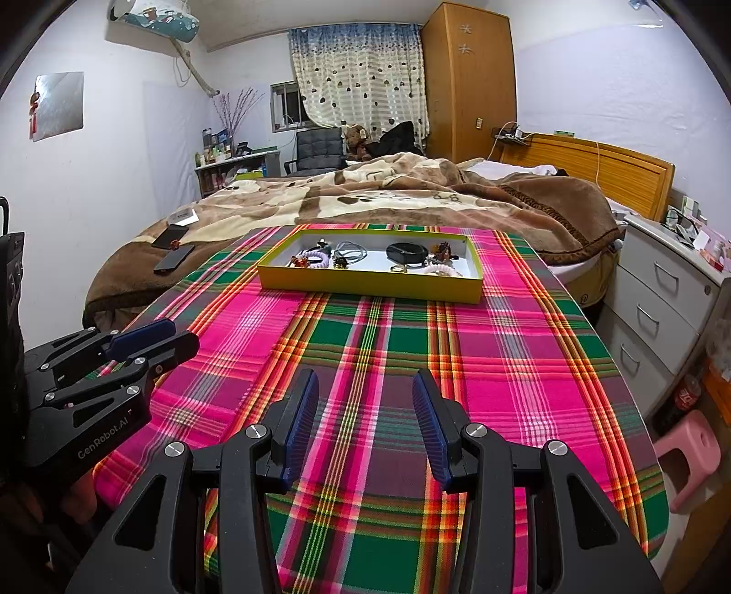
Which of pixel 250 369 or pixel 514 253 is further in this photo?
pixel 514 253

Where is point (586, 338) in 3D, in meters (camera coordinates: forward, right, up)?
(0.242, 0.251, -0.036)

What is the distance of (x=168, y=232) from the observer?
0.76 m

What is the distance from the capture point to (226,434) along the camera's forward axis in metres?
0.18

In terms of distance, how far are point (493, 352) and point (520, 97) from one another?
232.6 cm

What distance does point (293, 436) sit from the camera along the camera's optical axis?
3.01 inches

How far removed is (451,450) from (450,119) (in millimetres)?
2311

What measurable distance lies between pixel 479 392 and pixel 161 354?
0.23 m

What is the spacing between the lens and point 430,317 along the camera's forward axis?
0.962 feet

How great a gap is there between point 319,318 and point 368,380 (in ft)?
0.34

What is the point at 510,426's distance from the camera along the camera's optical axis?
0.17 metres

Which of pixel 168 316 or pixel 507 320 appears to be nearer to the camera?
pixel 507 320

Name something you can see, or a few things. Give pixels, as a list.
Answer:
- white nightstand (663, 293)
- pink stool (690, 450)

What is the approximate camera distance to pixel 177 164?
1746 mm

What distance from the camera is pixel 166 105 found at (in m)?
1.39

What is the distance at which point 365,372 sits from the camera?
233 mm

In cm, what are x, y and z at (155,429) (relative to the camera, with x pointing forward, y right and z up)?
(17.2, -17.6, -10.4)

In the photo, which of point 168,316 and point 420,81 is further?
point 420,81
